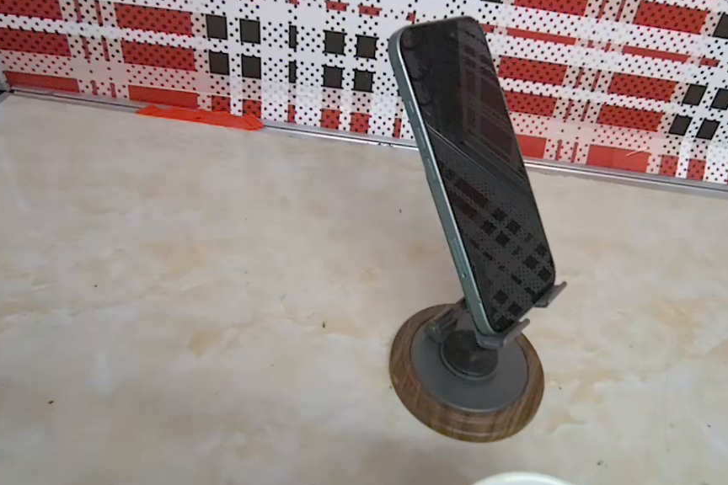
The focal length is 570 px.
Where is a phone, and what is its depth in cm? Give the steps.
Pixel: (439, 53)
Opposite edges: (429, 22), (521, 317)
Span in the image = sqrt((521 - 429)^2 + (317 - 22)^2) = 309 px
True span ≈ 14.7 cm
Depth = focal length * true span / span in the image = 570 * 14.7 / 309 = 27.1 cm
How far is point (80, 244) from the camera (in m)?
0.383
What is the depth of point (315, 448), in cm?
29.4
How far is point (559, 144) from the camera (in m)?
0.615
